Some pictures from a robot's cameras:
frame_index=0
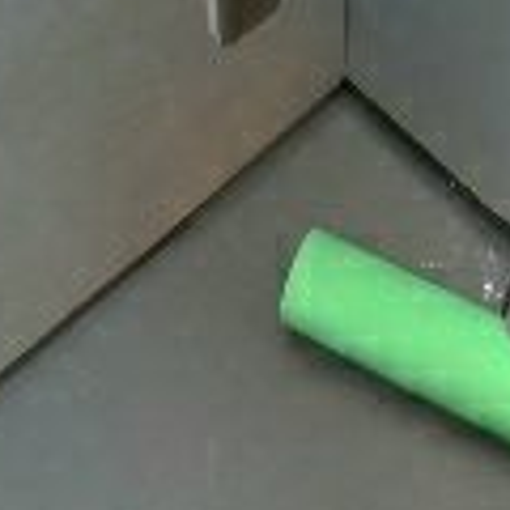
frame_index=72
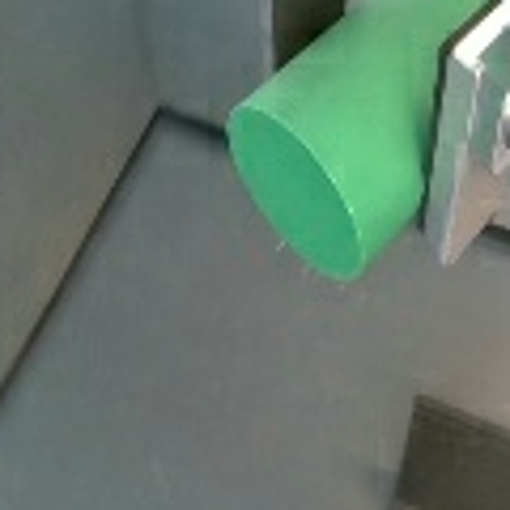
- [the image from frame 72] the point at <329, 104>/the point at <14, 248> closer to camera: The point at <329, 104>.
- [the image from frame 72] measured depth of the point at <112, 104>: 0.433 metres.
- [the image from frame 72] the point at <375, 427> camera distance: 0.347 metres.
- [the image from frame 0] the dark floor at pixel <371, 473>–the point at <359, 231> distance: 0.107 metres.
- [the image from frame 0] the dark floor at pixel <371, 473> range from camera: 0.295 metres.
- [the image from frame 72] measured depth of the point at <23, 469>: 0.343 metres.
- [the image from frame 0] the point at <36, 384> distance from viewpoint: 0.333 metres.
